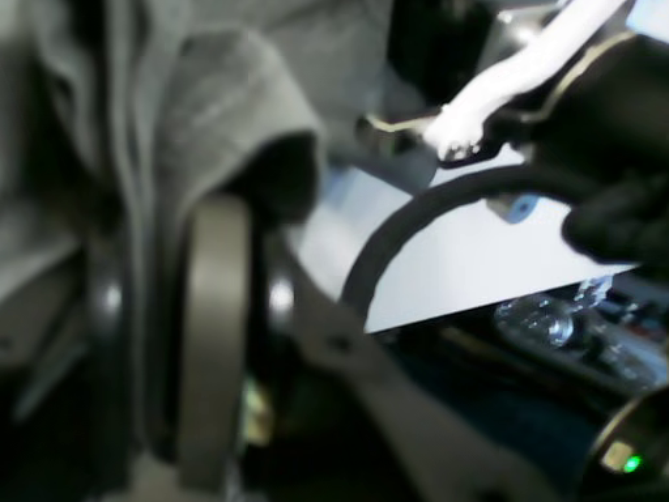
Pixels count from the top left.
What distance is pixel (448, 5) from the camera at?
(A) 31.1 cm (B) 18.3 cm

(A)

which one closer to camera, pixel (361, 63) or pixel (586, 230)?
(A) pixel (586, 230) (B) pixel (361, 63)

(A)

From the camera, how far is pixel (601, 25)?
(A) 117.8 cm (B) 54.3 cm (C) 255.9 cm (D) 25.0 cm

(D)

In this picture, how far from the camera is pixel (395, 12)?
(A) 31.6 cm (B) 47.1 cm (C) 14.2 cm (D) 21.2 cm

(A)

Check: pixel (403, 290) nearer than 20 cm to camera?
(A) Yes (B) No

(B)

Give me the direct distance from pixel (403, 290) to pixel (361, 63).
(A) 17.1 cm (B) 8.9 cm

(A)

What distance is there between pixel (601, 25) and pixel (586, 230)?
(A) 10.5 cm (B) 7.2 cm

(B)

